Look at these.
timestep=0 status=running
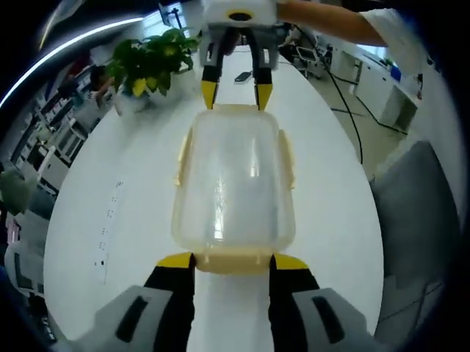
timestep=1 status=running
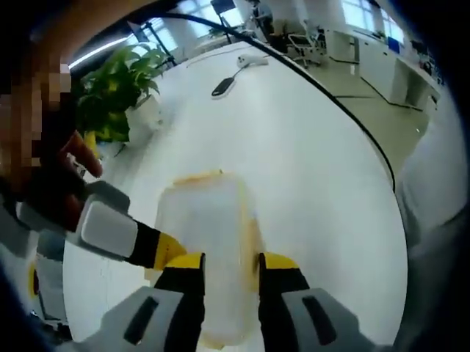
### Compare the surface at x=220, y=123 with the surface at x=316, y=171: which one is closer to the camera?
surface at x=316, y=171

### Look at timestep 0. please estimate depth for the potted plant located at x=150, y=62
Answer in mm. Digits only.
313

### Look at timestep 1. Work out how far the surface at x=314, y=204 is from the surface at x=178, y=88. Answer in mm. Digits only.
755

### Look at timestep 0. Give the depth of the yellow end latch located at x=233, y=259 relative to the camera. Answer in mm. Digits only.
109

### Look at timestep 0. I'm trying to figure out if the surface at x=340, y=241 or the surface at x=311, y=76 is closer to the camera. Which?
surface at x=340, y=241

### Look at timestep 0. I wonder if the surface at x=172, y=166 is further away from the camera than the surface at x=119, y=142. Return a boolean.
false

